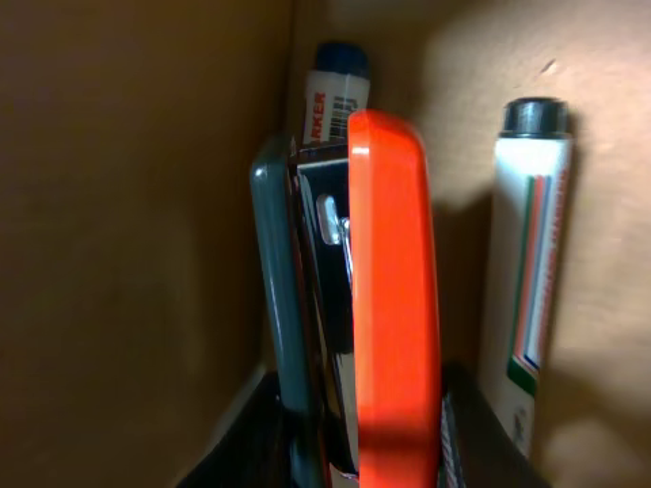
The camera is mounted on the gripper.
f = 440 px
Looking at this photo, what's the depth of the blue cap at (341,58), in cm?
10.7 centimeters
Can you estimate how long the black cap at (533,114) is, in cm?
1.3 centimeters
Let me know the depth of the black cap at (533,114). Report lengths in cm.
9.7 centimeters
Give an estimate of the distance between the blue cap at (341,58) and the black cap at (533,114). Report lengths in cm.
4.7 centimeters
